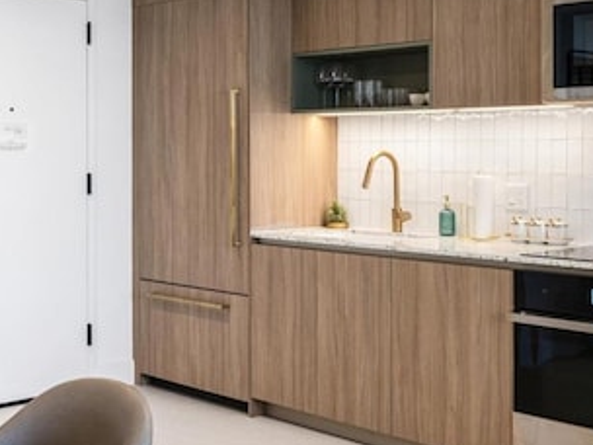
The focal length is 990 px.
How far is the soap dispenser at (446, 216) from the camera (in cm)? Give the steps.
Opposite edges: (447, 196), (447, 237)
True span ≈ 19.6 cm
Apparent span = 237 - 196 = 41 px
Depth = focal length × true span / apparent span = 990 × 19.6 / 41 = 473.3 cm
